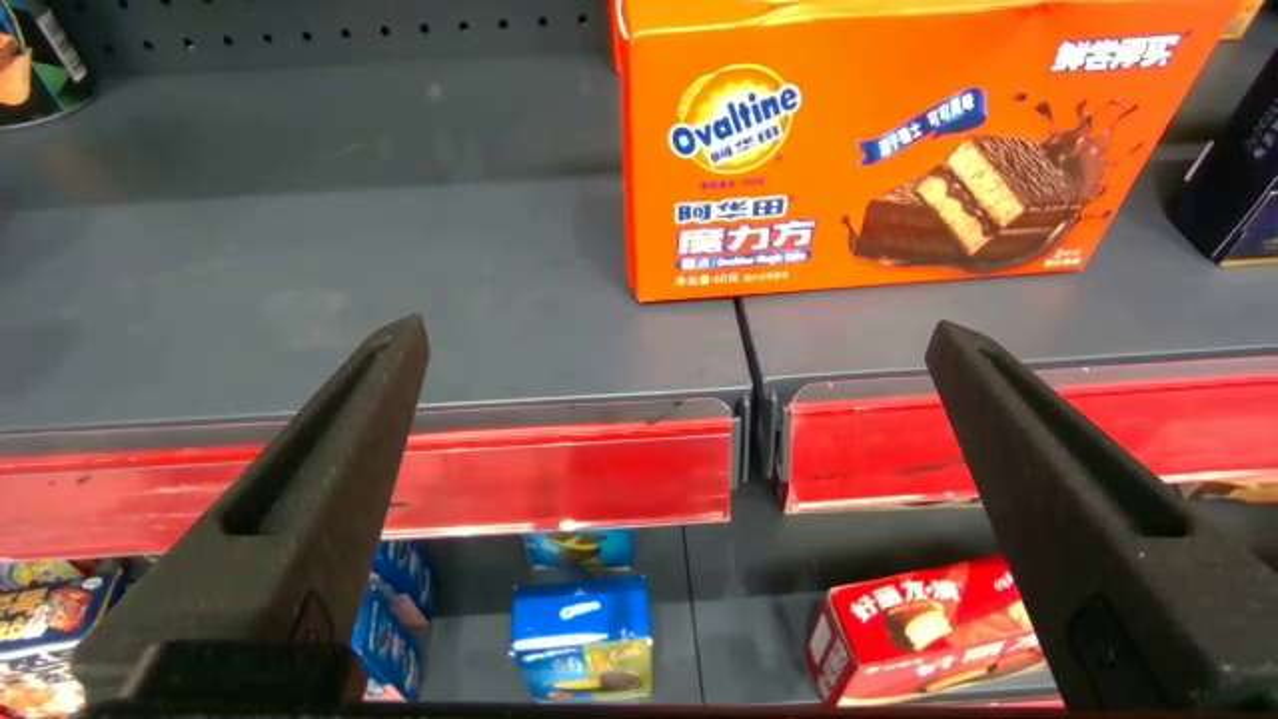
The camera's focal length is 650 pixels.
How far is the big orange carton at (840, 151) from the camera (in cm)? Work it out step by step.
True size ≈ 17.4 cm
Edge pixels: (624, 151), (1151, 151)
Size in the image = 1151 - 624 = 527 px
Distance = focal length · true size / size in the image = 650 · 17.4 / 527 = 21.5 cm
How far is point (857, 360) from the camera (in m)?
0.229
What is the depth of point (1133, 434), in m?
0.223
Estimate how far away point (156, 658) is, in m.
0.059
